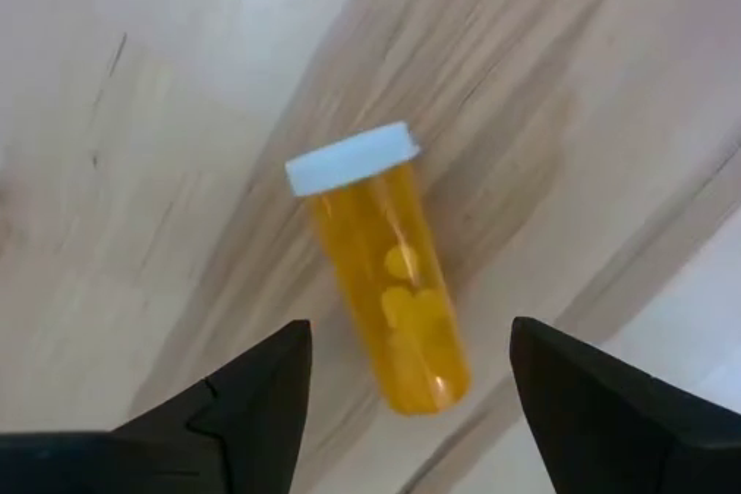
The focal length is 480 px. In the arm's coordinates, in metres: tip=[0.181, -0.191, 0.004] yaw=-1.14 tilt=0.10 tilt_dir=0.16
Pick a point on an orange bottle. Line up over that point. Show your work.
Orange bottle: pixel (385, 283)
Where the gripper would land: (411, 340)
Gap right in the picture ≈ -0.006 m
Gap up in the picture ≈ 0.015 m
Picture right, in the arm's axes = (cos(yaw), sin(yaw)) = (cos(-1.14), sin(-1.14)) = (0.418, -0.909)
Picture up, in the arm's axes = (-sin(yaw), cos(yaw)) = (0.909, 0.418)
Move = gap right · picture right + gap up · picture up = -0.006 · (0.418, -0.909) + 0.015 · (0.909, 0.418) = (0.011, 0.012) m
New position = tip + move = (0.181, -0.191) + (0.011, 0.012) = (0.192, -0.179) m
Length of the move = √(0.011² + 0.012²) = 0.016 m
Lined up before moving (within 0.02 m)? 0.016 < 0.02, so yes
